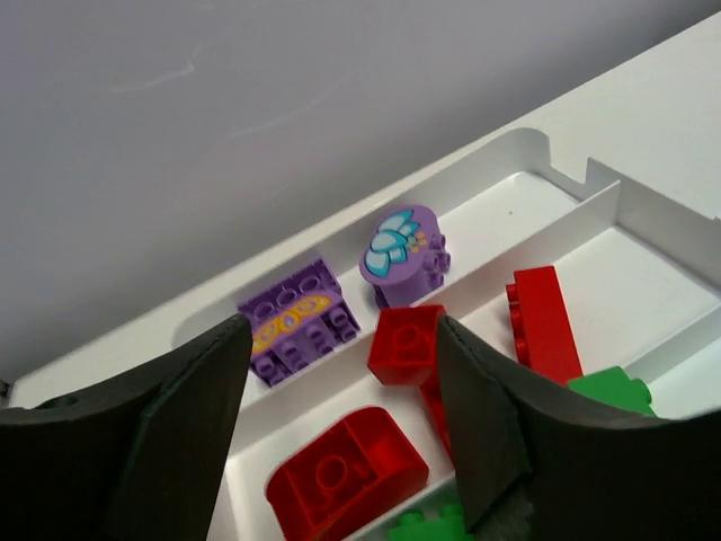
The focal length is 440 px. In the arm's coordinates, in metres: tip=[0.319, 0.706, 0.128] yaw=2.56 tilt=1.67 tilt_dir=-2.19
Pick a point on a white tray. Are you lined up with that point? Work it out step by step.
White tray: at (637, 259)
Going straight down, the gripper lands at: (388, 407)
Error right in the picture ≈ 0.133 m
Error up in the picture ≈ 0.079 m
Picture right, in the arm's axes = (cos(yaw), sin(yaw)) = (cos(2.56), sin(2.56)) = (-0.836, 0.549)
Picture up, in the arm's axes = (-sin(yaw), cos(yaw)) = (-0.549, -0.836)
Move = error right × picture right + error up × picture up = 0.133 × (-0.836, 0.549) + 0.079 × (-0.549, -0.836) = (-0.155, 0.007) m
New position = tip + move = (0.319, 0.706) + (-0.155, 0.007) = (0.164, 0.713) m
Length of the move = √((-0.155)² + 0.007²) = 0.155 m
Lined up (within 0.02 m)? 0.155 ≥ 0.02, so no
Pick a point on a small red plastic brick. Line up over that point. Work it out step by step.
Small red plastic brick: at (362, 467)
Going straight down, the gripper lands at: (388, 407)
Error right in the picture ≈ -0.011 m
Error up in the picture ≈ -0.025 m
Picture right, in the arm's axes = (cos(yaw), sin(yaw)) = (cos(2.56), sin(2.56)) = (-0.836, 0.549)
Picture up, in the arm's axes = (-sin(yaw), cos(yaw)) = (-0.549, -0.836)
Move = error right × picture right + error up × picture up = -0.011 × (-0.836, 0.549) + (-0.025) × (-0.549, -0.836) = (0.023, 0.015) m
New position = tip + move = (0.319, 0.706) + (0.023, 0.015) = (0.342, 0.721) m
Length of the move = √(0.023² + 0.015²) = 0.027 m
Lined up already (within 0.02 m)? 0.027 ≥ 0.02, so no
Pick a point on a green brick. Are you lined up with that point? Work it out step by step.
Green brick: at (612, 388)
Going straight down, the gripper lands at: (388, 407)
Error right in the picture ≈ 0.082 m
Error up in the picture ≈ -0.017 m, ignoring height (the point only appears above the landing spot because of the viewpoint)
Picture right, in the arm's axes = (cos(yaw), sin(yaw)) = (cos(2.56), sin(2.56)) = (-0.836, 0.549)
Picture up, in the arm's axes = (-sin(yaw), cos(yaw)) = (-0.549, -0.836)
Move = error right × picture right + error up × picture up = 0.082 × (-0.836, 0.549) + (-0.017) × (-0.549, -0.836) = (-0.059, 0.059) m
New position = tip + move = (0.319, 0.706) + (-0.059, 0.059) = (0.260, 0.765) m
Length of the move = √((-0.059)² + 0.059²) = 0.083 m
Lined up (within 0.02 m)? 0.083 ≥ 0.02, so no
